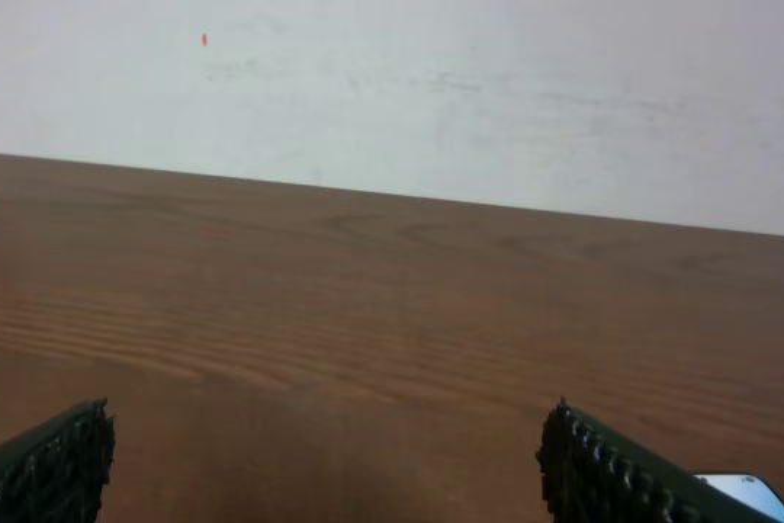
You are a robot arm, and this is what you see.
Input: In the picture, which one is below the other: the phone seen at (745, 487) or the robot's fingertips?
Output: The phone seen at (745, 487).
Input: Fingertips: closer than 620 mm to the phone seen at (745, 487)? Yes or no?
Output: Yes.
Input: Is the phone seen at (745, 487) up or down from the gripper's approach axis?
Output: Down.
